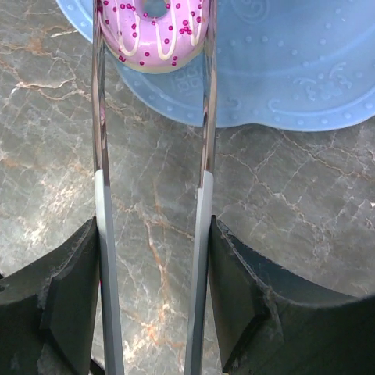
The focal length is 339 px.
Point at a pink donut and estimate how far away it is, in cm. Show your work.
Pixel: (154, 27)
Endpoints: (104, 37), (205, 37)
Apparent size = 205 - 104 = 101 px
Physical size ≈ 5.3 cm
Distance = focal length * physical size / apparent size = 339 * 5.3 / 101 = 17.8 cm
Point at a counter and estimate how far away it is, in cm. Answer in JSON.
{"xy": [298, 219], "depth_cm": 20.7}
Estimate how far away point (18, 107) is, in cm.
22.9
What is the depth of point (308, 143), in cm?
20.6
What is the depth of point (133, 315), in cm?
22.0
